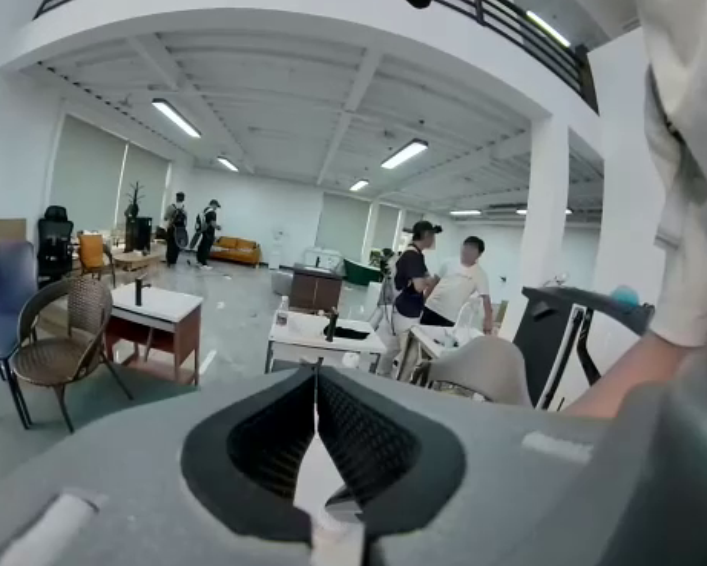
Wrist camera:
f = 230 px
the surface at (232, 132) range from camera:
3.32 metres
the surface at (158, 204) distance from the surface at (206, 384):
4.67 metres
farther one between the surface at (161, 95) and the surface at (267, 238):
the surface at (267, 238)
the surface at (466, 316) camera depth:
1.67 metres
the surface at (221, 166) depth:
3.89 metres
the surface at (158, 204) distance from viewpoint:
3.92 metres
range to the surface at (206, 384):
1.67 metres
